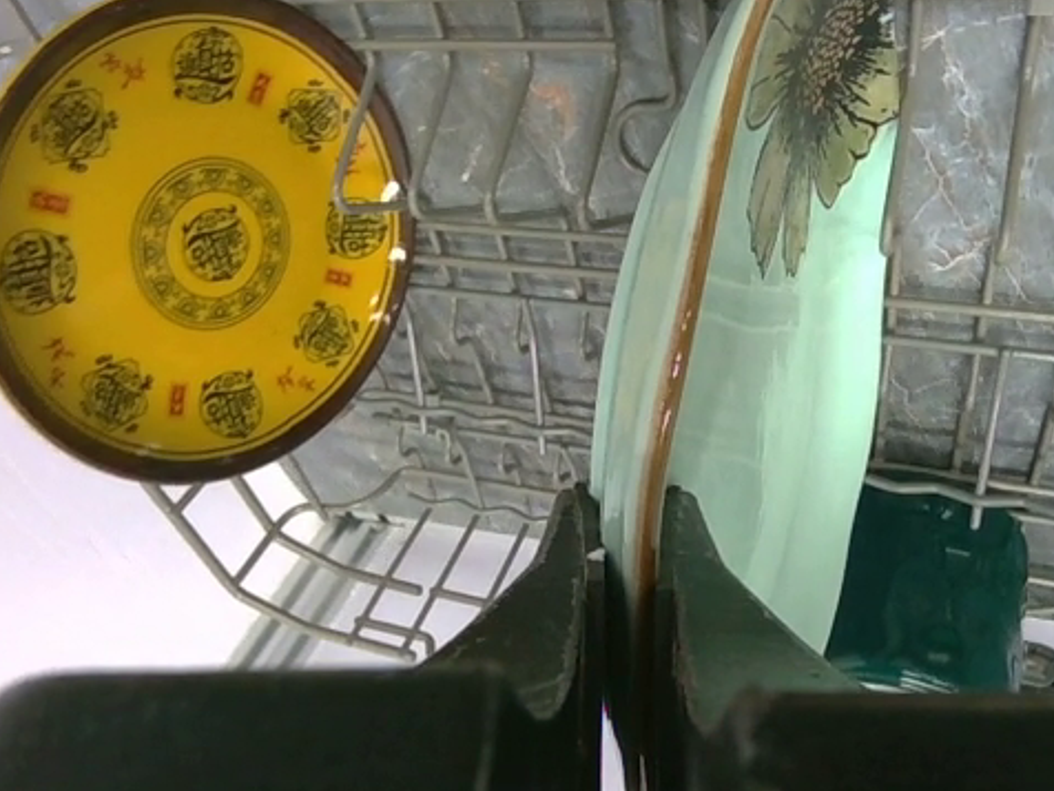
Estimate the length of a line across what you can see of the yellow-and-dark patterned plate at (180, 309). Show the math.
Actual span ≈ 14.4 cm
Edge pixels: (108, 3), (250, 467)
Span in pixels = √((250 − 108)² + (467 − 3)²) = 485 px
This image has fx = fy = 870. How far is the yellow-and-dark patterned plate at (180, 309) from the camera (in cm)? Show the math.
Depth = focal length × actual span ÷ span in pixels = 870 × 14.4 ÷ 485 = 25.8 cm
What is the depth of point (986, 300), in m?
0.278
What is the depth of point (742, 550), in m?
0.186
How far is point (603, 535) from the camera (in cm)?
11.7
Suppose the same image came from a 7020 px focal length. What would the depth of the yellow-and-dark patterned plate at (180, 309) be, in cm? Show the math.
Depth = focal length × actual span ÷ span in pixels = 7020 × 14.4 ÷ 485 = 208.4 cm
